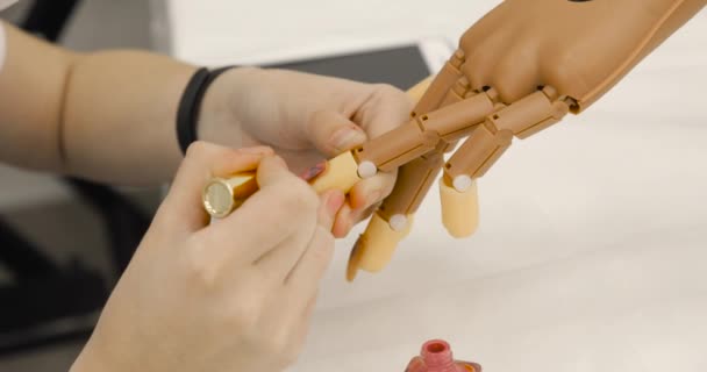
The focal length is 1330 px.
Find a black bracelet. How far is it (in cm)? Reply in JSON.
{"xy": [193, 105], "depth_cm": 91.8}
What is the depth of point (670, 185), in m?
0.910
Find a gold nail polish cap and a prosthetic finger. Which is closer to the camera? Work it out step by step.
Gold nail polish cap: at (228, 193), depth ≈ 68.0 cm
Prosthetic finger: at (402, 200), depth ≈ 79.6 cm
Comparison: 68.0 < 79.6
Closer: gold nail polish cap
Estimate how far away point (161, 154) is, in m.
0.953
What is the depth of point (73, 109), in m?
0.997
